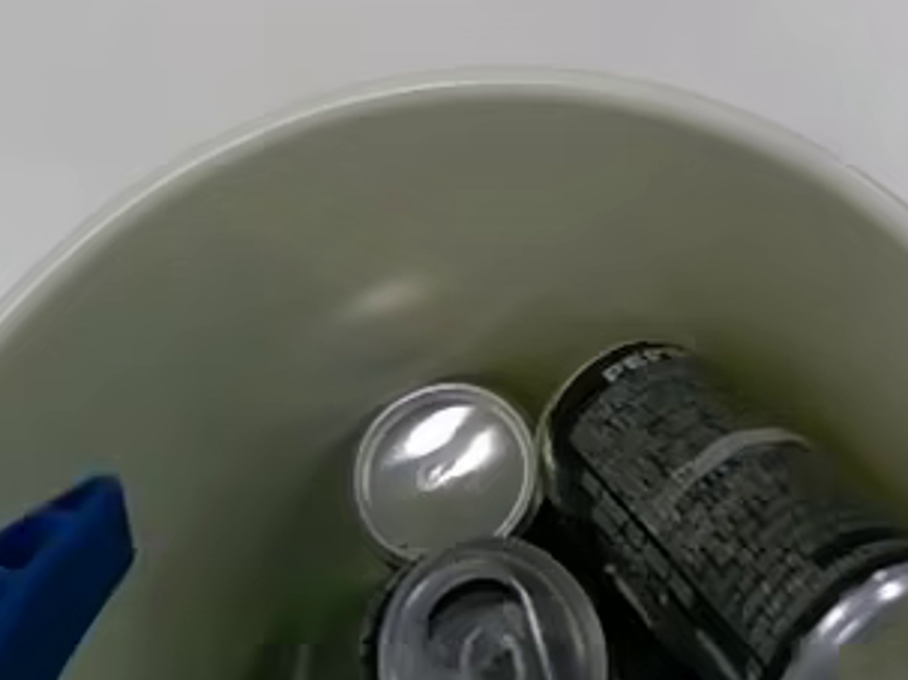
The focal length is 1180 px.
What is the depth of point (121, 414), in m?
0.238
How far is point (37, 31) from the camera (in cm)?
51.0
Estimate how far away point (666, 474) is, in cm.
24.5
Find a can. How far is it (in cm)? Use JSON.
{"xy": [846, 654], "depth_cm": 20.3}
